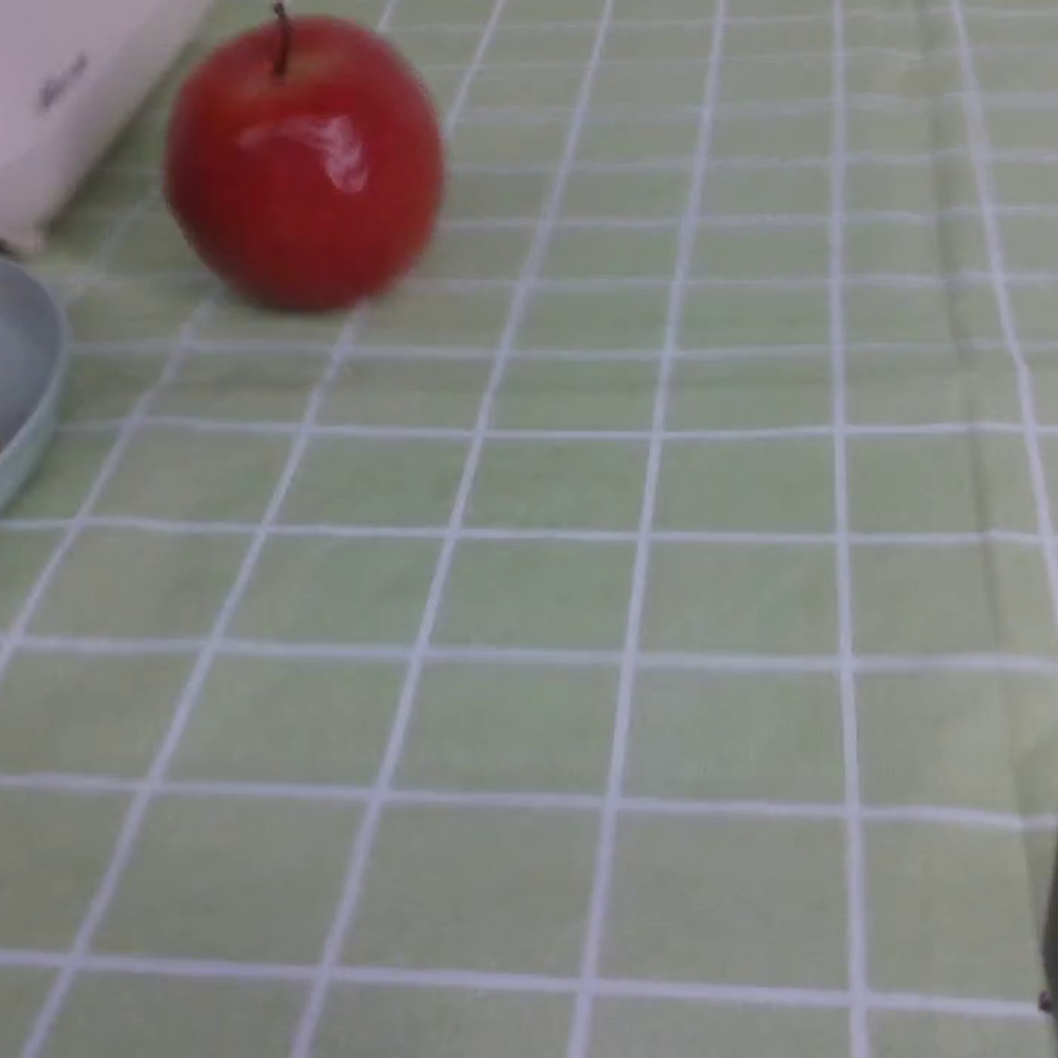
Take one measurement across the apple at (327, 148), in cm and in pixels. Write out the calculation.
Physical span ≈ 8.1 cm
Endpoints: (196, 251), (417, 79)
Span in pixels = √((417 − 196)² + (251 − 79)²) = 280 px
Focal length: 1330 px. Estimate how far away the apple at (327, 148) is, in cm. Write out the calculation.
Distance = focal length × physical span ÷ span in pixels = 1330 × 8.1 ÷ 280 = 38.5 cm
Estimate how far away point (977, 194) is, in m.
0.44
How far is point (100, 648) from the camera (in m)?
0.31
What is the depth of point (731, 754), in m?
0.28
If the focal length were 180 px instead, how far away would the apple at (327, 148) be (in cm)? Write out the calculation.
Distance = focal length × physical span ÷ span in pixels = 180 × 8.1 ÷ 280 = 5.2 cm
